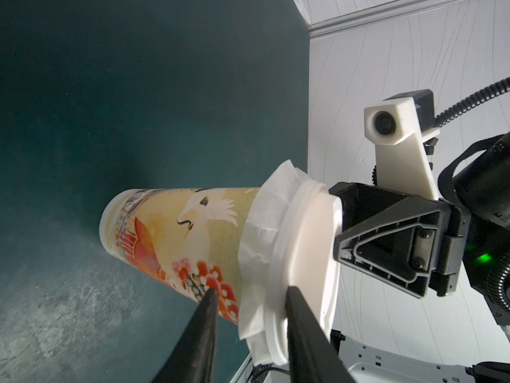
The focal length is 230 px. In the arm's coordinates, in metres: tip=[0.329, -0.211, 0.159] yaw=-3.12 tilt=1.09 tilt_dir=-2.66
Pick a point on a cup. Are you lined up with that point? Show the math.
Cup: pixel (174, 232)
Where the gripper would land, going straight down: (252, 305)
Error right in the image ≈ 0.012 m, after correcting for the viewing angle (in raw pixels, the point is left of the landing spot)
Error up in the image ≈ 0.017 m
Image right, in the arm's axes = (cos(yaw), sin(yaw)) = (cos(-3.12), sin(-3.12)) = (-1.000, -0.022)
Image up, in the arm's axes = (-sin(yaw), cos(yaw)) = (0.022, -1.000)
Move = error right · image right + error up · image up = 0.012 · (-1.000, -0.022) + 0.017 · (0.022, -1.000) = (-0.012, -0.017) m
Target = tip + move = (0.329, -0.211) + (-0.012, -0.017) = (0.317, -0.228) m
Length of the move = √((-0.012)² + (-0.017)²) = 0.021 m
Lined up (within 0.02 m)? 0.021 ≥ 0.02, so no
